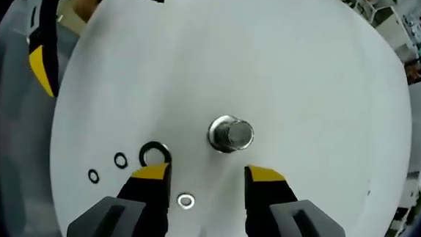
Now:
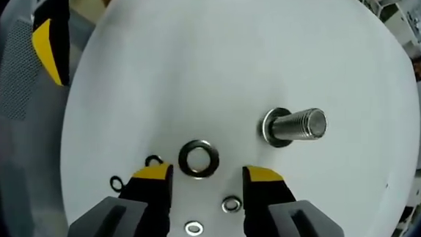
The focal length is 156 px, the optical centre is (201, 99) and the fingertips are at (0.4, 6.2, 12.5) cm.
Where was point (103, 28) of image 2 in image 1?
[87, 39]
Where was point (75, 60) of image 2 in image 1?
[63, 68]
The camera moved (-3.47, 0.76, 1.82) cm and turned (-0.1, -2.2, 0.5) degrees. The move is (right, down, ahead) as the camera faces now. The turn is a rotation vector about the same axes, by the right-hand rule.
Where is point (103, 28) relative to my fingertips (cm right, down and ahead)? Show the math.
Same point in image 1: (87, 39)
Lens distortion: noticeable, but triangulation still works here
With the camera's turn undone = (87, 39) rotated by (0.1, 2.2, -0.5) degrees = (95, 41)
Disparity in y = 41 - 28 = 13 px
Pixels from centre = 41 - 99 = -58 px
Depth = (focal length · move down - pixels from centre · move ahead) / disparity = (156 · 0.76 - (-58) · 1.82) / 13 = (118.56 - (-105.56)) / 13 = 224.12 / 13 = 17.2 cm
Right of the camera ≈ -13.8 cm
Down from the camera ≈ -10.1 cm
Offset = (right, down, depth) - fingertips = (-13.8, -10.1, 17.2) - (0.4, 6.2, 12.5) = (-14.2, -16.3, 4.7) cm
Between the fingers? no
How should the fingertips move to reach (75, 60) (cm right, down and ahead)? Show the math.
Same point in image 1: (63, 68)
Lens distortion: noticeable, but triangulation still works here
With the camera's turn undone = (63, 68) rotated by (0.1, 2.2, -0.5) degrees = (73, 70)
Disparity in y = 70 - 60 = 10 px
Pixels from centre = 70 - 99 = -29 px
Depth = (focal length · move down - pixels from centre · move ahead) / disparity = (156 · 0.76 - (-29) · 1.82) / 10 = (118.56 - (-52.78)) / 10 = 171.34 / 10 = 17.1 cm
Right of the camera ≈ -18.7 cm
Down from the camera ≈ -5.9 cm
Offset = (right, down, depth) - fingertips = (-18.7, -5.9, 17.1) - (0.4, 6.2, 12.5) = (-19.1, -12.1, 4.6) cm
Between the fingers? no
